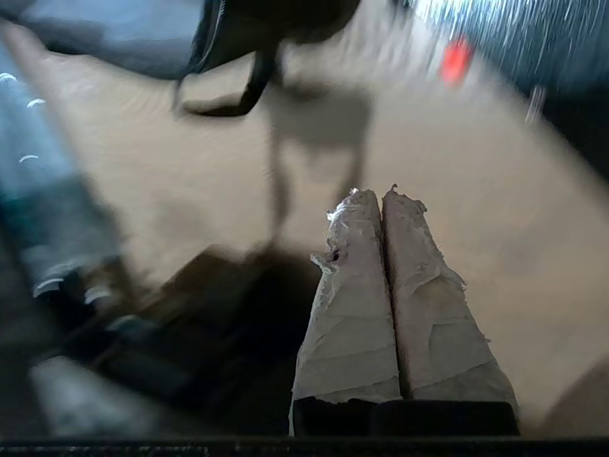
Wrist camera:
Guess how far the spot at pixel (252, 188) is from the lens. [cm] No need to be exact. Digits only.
53

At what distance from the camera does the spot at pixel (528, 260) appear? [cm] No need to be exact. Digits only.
40

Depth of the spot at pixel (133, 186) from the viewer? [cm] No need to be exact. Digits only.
66

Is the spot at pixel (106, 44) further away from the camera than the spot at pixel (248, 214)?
No.

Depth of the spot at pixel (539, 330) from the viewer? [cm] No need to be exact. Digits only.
43

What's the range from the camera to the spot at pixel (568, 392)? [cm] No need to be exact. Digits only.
45

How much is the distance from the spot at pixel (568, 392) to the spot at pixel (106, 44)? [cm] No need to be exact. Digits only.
57

